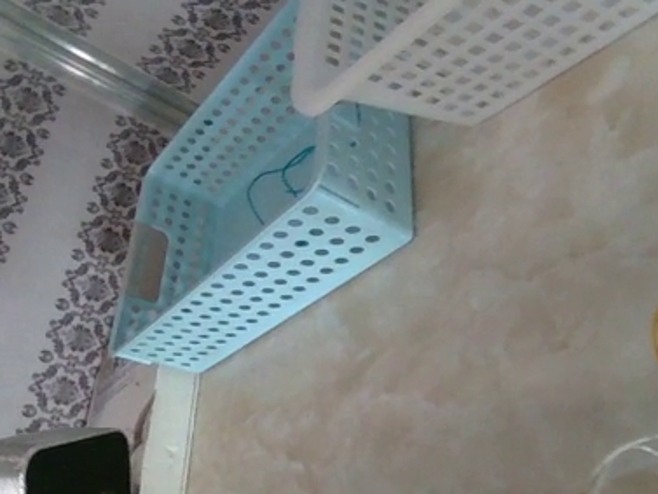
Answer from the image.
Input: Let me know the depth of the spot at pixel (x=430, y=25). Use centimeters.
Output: 31.8 cm
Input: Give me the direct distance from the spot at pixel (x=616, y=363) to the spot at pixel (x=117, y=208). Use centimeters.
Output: 63.0 cm
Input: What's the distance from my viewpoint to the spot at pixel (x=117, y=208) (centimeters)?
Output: 79.2 cm
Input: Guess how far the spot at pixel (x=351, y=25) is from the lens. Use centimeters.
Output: 42.7 cm
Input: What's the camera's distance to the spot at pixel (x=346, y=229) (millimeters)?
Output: 412 mm
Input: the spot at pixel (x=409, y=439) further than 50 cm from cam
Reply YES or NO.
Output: NO
